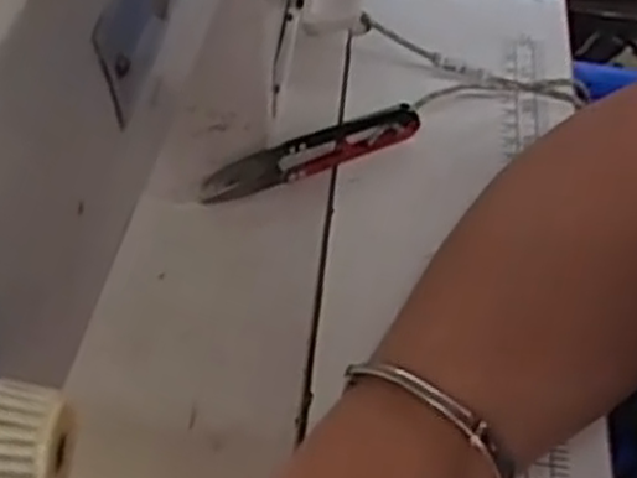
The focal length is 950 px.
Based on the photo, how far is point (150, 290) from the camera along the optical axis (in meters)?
0.382

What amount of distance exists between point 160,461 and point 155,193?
0.122m

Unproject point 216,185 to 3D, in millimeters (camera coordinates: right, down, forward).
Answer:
(-44, -23, 407)

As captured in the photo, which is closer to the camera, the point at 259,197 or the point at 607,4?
the point at 259,197

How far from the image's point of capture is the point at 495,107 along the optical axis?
460mm

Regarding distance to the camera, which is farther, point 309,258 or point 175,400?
point 309,258

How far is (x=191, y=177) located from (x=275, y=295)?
0.207ft

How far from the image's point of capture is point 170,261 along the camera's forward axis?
39.1 cm

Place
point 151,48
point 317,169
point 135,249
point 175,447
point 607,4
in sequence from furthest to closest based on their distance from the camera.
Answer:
1. point 607,4
2. point 317,169
3. point 135,249
4. point 175,447
5. point 151,48

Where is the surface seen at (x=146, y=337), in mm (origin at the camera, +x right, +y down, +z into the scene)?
(-67, 38, 366)

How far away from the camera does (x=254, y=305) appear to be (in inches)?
15.09

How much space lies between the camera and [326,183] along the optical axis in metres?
0.432

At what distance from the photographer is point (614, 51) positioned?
0.765 metres

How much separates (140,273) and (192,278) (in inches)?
0.85

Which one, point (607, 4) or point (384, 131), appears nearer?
point (384, 131)

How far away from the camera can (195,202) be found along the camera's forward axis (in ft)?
1.348

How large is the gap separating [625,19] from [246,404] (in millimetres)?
531

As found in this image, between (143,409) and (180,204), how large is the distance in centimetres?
10.1

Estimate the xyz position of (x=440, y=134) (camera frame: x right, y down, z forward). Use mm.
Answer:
(56, -48, 449)

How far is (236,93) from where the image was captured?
37.4 cm

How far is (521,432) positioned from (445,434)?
0.032 metres

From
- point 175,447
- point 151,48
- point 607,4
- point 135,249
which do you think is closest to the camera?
point 151,48

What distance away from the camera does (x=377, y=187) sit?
1.425 feet
